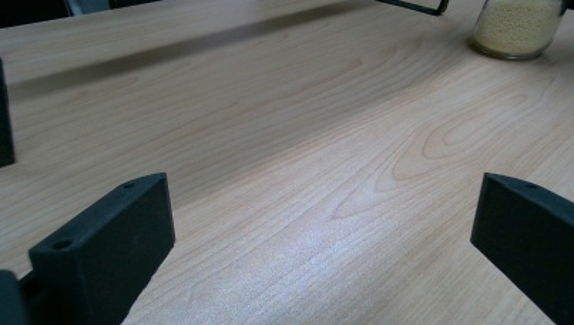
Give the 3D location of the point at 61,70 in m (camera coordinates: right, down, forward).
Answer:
(-0.155, -0.063, 0.213)

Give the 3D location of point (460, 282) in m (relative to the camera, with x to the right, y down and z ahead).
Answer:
(0.052, 0.036, 0.090)

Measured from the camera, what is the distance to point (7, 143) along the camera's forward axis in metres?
0.143

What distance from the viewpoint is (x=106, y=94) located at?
0.185 meters

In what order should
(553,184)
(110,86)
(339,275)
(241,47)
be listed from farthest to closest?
(241,47)
(110,86)
(553,184)
(339,275)

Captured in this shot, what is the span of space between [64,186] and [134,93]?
0.080m

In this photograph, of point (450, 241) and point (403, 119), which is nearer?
point (450, 241)

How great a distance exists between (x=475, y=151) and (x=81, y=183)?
0.170 m

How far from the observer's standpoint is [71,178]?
0.129 metres

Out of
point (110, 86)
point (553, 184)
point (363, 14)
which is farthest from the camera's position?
point (363, 14)

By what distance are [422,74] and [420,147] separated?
8.3 centimetres

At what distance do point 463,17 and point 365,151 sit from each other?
25.0cm

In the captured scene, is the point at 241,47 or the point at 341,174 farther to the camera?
the point at 241,47

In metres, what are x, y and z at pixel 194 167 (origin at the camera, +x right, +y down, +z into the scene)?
(-0.040, 0.002, 0.133)

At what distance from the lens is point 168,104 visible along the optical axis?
0.175m

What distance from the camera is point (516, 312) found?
0.274ft

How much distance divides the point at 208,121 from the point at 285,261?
9.1 cm

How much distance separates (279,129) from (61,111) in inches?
4.86

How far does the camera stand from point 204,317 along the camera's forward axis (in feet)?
0.277

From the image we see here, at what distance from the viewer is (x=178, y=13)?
1.002 feet

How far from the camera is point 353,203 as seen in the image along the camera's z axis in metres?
0.115

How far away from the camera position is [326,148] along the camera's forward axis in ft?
0.460

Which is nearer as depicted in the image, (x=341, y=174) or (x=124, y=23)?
(x=341, y=174)
